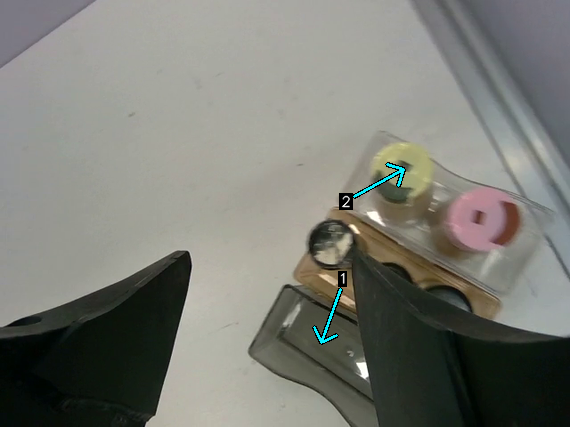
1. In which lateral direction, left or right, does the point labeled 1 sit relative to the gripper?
right
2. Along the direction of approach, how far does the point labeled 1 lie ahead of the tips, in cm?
5.5
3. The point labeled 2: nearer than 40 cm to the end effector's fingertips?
Yes
